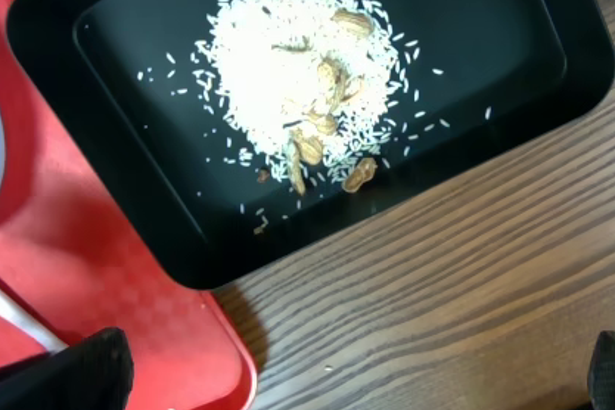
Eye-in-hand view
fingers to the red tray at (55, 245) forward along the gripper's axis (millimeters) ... 203
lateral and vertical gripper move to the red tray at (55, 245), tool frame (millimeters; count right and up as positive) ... (-210, -106)
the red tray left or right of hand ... left
